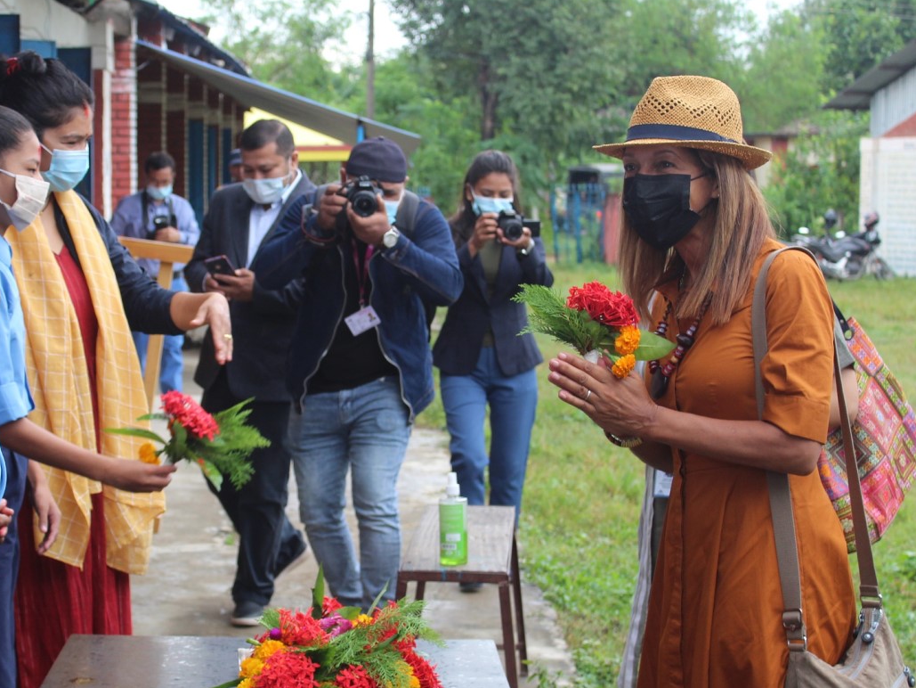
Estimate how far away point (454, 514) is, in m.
4.266
